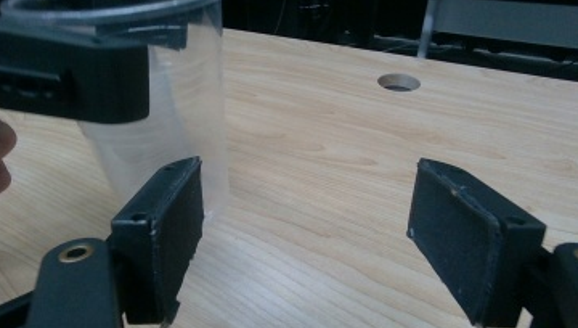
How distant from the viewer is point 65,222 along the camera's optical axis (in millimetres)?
261

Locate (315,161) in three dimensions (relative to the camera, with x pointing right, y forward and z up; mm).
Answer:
(23, 314, 2)

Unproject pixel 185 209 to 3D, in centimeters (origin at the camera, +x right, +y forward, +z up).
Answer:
(-2.6, 8.7, -1.2)

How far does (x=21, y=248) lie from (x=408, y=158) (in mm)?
315

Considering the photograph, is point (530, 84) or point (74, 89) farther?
point (530, 84)

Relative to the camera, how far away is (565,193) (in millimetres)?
274

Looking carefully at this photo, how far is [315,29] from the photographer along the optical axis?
6.300 ft

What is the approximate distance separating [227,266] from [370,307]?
93 millimetres

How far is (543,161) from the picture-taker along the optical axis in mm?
306

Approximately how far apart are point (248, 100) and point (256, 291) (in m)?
0.248

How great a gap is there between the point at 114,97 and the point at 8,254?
228mm

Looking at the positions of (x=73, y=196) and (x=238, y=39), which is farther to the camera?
(x=238, y=39)

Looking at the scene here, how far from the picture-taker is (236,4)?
150.3cm

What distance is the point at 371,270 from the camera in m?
0.225

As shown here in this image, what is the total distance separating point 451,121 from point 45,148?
41.2 cm

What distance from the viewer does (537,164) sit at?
30.2cm

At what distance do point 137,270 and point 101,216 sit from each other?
0.750 feet

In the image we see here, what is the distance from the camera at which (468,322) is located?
0.198m

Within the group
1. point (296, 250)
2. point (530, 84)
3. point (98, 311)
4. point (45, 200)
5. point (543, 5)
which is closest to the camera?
point (98, 311)

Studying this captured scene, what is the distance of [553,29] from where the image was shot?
54.78 inches

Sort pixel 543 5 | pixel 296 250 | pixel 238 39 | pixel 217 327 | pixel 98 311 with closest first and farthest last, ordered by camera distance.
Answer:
1. pixel 98 311
2. pixel 217 327
3. pixel 296 250
4. pixel 238 39
5. pixel 543 5

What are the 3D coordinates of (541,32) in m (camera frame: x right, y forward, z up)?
(0.987, 1.411, 0.512)

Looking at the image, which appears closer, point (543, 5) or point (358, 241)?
point (358, 241)
